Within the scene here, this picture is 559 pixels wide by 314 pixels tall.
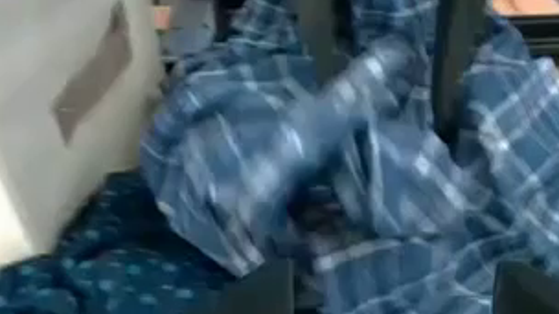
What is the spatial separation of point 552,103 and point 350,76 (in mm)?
237

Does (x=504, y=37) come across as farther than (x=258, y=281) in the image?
Yes

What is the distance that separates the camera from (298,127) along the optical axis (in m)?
0.250

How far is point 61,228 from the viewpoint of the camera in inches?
13.03

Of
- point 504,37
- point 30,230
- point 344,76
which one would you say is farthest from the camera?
point 504,37

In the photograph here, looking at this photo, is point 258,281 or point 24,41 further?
point 24,41

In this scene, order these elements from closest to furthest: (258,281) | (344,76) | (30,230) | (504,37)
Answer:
(258,281)
(344,76)
(30,230)
(504,37)

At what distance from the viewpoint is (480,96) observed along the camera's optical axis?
0.411m

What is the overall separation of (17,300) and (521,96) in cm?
34.0

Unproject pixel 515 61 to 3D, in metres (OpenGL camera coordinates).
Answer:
(0.175, 0.071, -0.433)

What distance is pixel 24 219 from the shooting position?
29.4 cm

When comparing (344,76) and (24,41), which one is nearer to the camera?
(344,76)

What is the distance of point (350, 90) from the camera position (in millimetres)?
252

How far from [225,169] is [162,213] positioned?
7.4 cm

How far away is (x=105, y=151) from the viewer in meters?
0.408

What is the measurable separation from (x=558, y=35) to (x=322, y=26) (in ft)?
1.509

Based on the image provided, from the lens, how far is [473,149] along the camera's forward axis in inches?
15.28

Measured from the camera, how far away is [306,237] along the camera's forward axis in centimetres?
27.0

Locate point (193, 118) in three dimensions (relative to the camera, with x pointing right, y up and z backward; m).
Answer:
(-0.039, 0.017, -0.278)

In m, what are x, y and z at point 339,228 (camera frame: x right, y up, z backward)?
(0.028, -0.033, -0.273)

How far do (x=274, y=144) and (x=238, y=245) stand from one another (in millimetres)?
48

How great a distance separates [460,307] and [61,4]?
26.9 centimetres

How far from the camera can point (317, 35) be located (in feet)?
0.791
